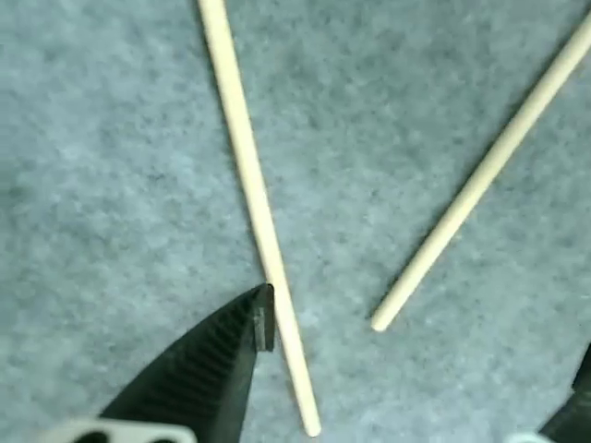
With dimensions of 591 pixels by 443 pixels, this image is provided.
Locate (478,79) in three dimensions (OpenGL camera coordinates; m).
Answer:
(0.051, 0.042, -0.123)

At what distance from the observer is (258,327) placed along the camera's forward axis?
4.30 inches

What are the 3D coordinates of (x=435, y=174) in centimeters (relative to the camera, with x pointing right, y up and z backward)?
(4.1, 1.5, -13.1)

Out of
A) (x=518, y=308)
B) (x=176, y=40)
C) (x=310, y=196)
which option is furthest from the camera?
(x=518, y=308)

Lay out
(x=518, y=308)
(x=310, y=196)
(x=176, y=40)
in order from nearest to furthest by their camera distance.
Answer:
(x=176, y=40), (x=310, y=196), (x=518, y=308)

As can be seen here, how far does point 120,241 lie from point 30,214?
2.4cm

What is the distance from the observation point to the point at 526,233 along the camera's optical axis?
14.1 cm

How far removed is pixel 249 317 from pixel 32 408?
3.37 inches

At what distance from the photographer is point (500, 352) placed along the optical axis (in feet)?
0.504

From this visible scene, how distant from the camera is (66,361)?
0.131 metres

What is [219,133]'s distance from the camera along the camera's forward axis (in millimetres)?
118

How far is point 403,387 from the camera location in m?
0.152

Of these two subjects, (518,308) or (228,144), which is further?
(518,308)

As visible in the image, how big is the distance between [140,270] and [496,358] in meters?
0.128

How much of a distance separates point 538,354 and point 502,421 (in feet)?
0.097

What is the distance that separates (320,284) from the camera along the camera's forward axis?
0.137 meters

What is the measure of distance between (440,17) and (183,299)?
0.111m

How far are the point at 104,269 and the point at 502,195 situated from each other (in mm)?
127

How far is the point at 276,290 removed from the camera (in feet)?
0.436

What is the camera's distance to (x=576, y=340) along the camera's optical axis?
0.514 feet

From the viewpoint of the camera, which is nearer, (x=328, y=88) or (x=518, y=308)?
(x=328, y=88)

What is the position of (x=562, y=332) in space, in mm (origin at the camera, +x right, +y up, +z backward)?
(96, -41, -155)

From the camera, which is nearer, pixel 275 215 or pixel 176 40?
pixel 176 40
